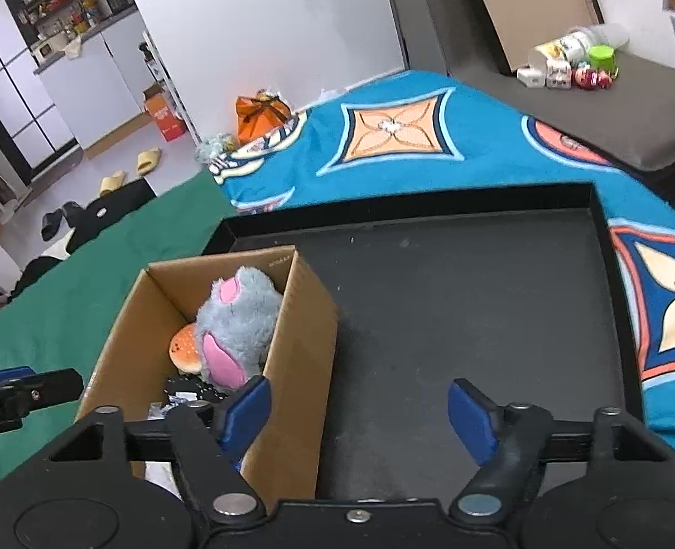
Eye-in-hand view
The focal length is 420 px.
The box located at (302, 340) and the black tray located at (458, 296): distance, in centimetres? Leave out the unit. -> 14.1
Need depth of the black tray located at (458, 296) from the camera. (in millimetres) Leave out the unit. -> 333
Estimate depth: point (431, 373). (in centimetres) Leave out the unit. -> 29.6
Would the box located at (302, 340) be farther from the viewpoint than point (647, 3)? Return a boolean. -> False
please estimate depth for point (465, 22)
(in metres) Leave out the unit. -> 0.634
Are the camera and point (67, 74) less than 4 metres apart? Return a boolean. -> True
